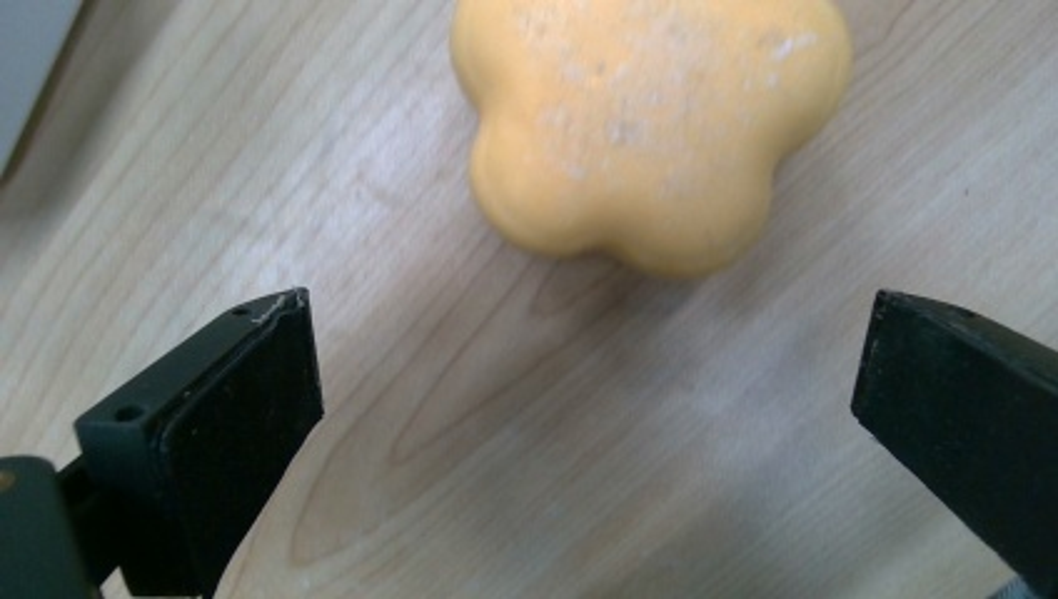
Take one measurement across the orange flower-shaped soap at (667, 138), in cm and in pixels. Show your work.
True size ≈ 5.5 cm
Edge pixels: (475, 138), (809, 138)
Apparent size = 809 − 475 = 334 px
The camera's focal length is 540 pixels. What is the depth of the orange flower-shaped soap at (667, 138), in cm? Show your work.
Distance from the camera = focal length × true size ÷ apparent size = 540 × 5.5 ÷ 334 = 8.9 cm
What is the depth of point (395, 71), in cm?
11.4
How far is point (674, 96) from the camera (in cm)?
8.3
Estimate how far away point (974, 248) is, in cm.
11.6
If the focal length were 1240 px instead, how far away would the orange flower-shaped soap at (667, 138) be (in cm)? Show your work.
Distance from the camera = focal length × true size ÷ apparent size = 1240 × 5.5 ÷ 334 = 20.4 cm
